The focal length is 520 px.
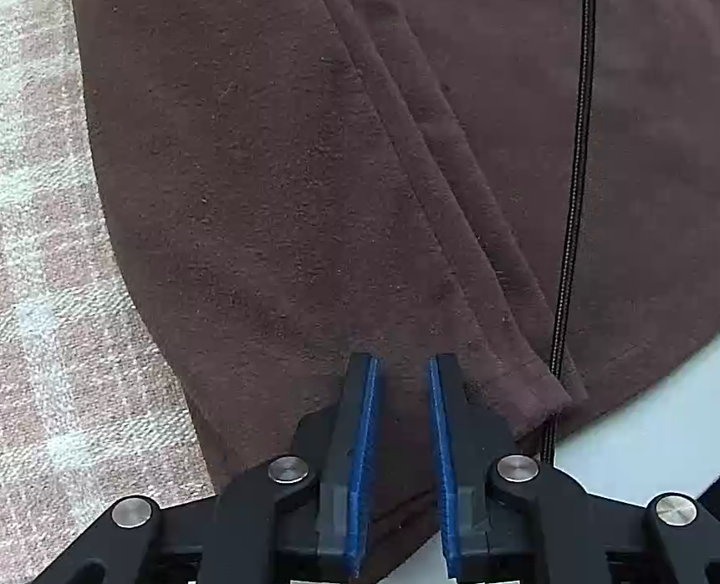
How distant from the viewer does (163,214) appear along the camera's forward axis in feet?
0.399

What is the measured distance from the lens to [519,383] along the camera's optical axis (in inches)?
5.32

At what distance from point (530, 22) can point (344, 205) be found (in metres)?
0.110

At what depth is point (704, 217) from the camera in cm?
17.5

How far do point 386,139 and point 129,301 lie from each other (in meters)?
0.082

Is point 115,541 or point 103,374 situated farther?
point 103,374

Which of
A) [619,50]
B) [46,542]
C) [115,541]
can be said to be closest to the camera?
[115,541]

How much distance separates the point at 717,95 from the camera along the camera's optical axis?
0.605 ft

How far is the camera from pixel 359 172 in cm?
12.7

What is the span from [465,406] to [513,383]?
0.045m

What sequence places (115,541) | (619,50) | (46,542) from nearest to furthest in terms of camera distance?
(115,541)
(46,542)
(619,50)

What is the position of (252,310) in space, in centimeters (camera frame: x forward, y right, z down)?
(12.3, -2.6, 0.5)

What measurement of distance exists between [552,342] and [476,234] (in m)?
0.042

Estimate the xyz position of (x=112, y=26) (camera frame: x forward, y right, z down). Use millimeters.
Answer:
(121, -74, -73)

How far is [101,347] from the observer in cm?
12.8

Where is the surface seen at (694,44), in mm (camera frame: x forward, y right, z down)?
(184, 157, -114)

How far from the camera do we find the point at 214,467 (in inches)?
4.98

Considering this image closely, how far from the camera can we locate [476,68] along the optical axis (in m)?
0.158

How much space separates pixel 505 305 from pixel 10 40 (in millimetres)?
183

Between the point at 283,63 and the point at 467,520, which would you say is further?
the point at 283,63

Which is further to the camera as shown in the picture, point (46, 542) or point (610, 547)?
point (46, 542)

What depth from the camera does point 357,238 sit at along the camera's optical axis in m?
0.127

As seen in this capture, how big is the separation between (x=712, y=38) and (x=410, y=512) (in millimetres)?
250
